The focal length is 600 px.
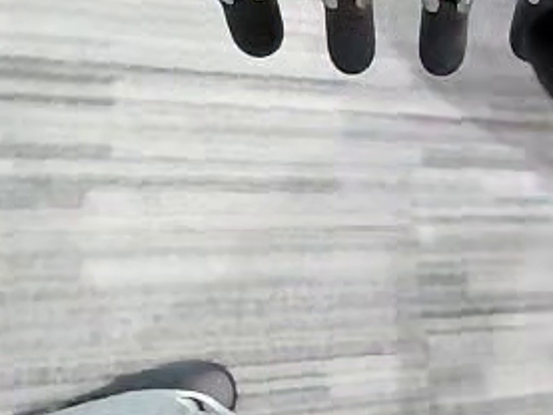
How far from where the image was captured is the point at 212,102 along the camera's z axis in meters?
0.679

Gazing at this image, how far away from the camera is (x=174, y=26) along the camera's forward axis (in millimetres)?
699

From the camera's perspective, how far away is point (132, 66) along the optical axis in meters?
0.683

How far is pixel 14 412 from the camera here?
58.4 centimetres

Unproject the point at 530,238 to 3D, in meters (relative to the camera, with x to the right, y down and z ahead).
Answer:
(0.295, 0.036, 0.664)

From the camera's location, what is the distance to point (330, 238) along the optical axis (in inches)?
25.47

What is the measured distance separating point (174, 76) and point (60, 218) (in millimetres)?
183

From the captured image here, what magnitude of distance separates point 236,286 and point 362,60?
18.50 inches

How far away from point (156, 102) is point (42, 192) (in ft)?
0.455

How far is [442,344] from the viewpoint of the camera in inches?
24.60

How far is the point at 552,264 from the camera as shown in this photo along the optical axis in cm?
65.8

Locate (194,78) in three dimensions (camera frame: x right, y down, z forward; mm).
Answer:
(-83, -138, 685)

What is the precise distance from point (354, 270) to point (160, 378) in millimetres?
211

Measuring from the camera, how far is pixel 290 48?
70.3 cm

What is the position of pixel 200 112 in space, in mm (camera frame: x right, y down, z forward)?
(-76, -100, 675)

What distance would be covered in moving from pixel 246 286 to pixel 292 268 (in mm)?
49

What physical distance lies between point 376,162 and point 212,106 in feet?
0.607

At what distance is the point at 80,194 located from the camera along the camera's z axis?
0.643 m
